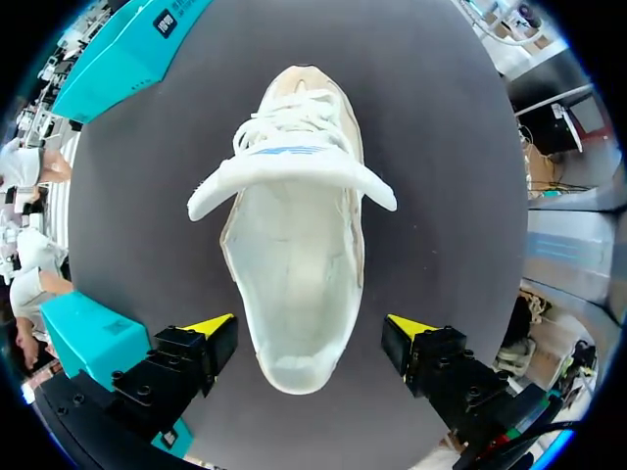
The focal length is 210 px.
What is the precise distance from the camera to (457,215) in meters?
0.214

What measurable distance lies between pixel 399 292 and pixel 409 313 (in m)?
0.035

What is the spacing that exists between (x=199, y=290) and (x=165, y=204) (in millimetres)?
120

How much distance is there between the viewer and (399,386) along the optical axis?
23.8cm

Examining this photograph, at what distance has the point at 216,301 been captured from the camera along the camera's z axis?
0.746ft

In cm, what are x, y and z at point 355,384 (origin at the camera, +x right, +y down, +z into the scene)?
(6.2, 20.4, 23.7)

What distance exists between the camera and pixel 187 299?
228 millimetres

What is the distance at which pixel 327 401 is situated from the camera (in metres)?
0.241

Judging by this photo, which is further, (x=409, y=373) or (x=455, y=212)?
(x=455, y=212)

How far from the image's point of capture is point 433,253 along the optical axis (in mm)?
218

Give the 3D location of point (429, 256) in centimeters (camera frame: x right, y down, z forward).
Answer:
(14.1, 1.9, 21.9)

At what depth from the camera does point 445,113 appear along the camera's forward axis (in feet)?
0.656

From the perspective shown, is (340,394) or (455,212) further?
(340,394)

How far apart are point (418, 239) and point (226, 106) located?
285 millimetres

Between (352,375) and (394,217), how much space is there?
0.213m

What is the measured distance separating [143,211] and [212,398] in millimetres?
318

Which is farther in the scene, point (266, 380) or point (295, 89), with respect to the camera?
point (266, 380)

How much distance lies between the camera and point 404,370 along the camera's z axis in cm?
7.1

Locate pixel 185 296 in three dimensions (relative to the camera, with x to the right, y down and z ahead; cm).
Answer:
(-16.4, 7.3, 22.8)

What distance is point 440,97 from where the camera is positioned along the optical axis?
19.8cm

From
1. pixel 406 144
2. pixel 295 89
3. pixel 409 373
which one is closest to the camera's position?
pixel 409 373

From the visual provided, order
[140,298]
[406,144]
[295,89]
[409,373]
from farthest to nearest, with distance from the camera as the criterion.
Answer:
[140,298]
[406,144]
[295,89]
[409,373]

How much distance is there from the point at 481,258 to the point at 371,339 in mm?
191
